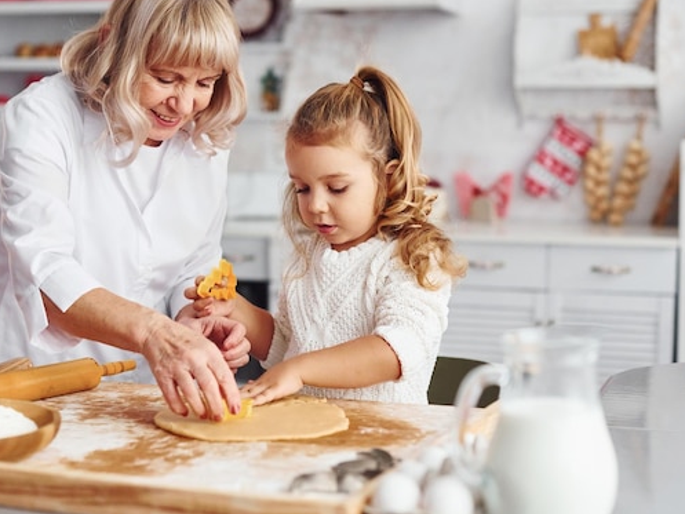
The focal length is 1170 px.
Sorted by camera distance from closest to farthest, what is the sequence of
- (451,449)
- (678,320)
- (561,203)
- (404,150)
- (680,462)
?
(451,449) → (680,462) → (404,150) → (678,320) → (561,203)

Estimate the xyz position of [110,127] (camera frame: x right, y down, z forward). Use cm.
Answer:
(-42, -23, 210)

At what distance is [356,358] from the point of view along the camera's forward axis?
1696 millimetres

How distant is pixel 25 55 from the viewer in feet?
16.8

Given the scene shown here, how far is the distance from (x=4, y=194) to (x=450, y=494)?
1.17 metres

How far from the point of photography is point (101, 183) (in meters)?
2.18

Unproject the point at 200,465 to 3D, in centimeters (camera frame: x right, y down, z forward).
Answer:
(-16, 23, 131)

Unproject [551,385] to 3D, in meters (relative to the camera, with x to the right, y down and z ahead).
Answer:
(0.19, 0.12, 1.08)

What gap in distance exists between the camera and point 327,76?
481 cm

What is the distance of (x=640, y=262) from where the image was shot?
386cm

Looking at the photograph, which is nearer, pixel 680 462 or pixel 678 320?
pixel 680 462

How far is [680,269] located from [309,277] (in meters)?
2.23

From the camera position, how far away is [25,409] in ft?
4.70

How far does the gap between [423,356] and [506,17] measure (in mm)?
3077

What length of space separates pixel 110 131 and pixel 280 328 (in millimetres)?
479

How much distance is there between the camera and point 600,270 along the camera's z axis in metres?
3.90

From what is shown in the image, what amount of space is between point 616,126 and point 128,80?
2.84 meters

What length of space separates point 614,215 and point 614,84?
0.49 m

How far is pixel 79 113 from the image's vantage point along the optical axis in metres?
2.14

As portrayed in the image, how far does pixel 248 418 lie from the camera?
1523mm

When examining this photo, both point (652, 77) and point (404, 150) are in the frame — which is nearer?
point (404, 150)

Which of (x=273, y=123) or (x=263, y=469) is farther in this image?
(x=273, y=123)

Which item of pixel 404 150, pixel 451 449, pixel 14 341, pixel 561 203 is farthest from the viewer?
pixel 561 203
